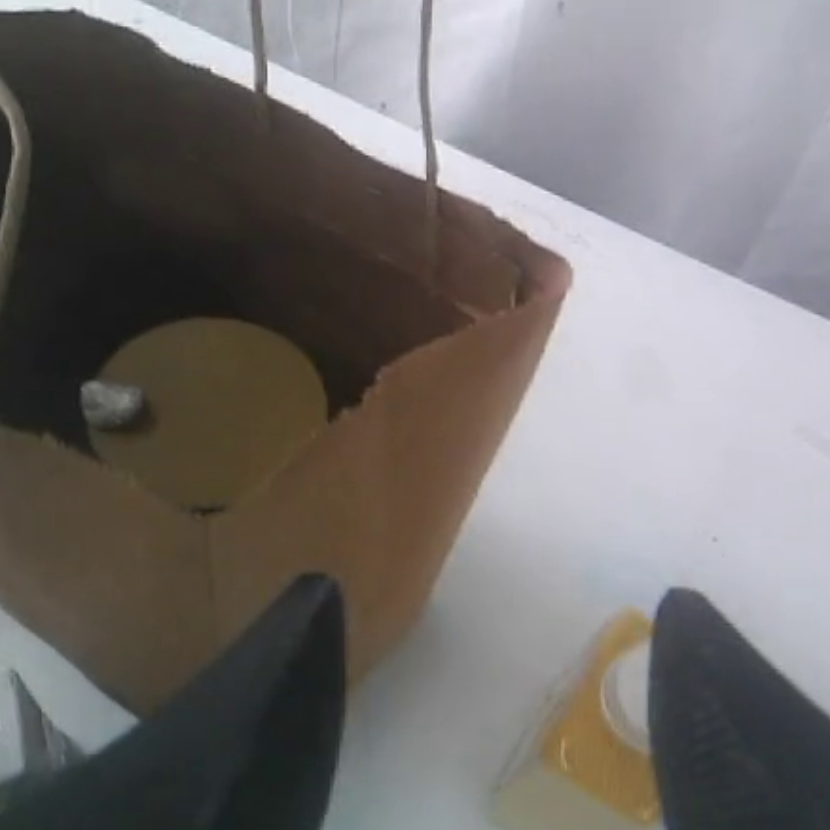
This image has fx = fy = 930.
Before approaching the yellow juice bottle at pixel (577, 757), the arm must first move three centimetres to the right and eighteen centimetres down.
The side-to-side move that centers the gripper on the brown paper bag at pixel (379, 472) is four centimetres to the left.
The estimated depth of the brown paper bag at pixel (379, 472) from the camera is twenty-nine centimetres.
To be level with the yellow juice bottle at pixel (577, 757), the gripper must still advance nineteen centimetres.
